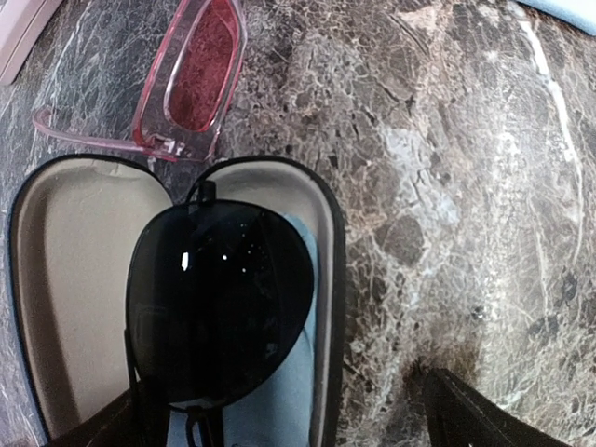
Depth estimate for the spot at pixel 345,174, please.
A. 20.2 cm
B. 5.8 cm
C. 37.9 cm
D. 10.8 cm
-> D
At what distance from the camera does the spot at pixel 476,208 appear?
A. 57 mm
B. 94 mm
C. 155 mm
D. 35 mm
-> B
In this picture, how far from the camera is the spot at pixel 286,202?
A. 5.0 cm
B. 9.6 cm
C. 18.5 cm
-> B
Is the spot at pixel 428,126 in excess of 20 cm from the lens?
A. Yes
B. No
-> B
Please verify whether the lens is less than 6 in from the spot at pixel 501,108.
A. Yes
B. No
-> A
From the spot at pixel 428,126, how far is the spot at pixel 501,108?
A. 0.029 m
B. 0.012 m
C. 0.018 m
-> A
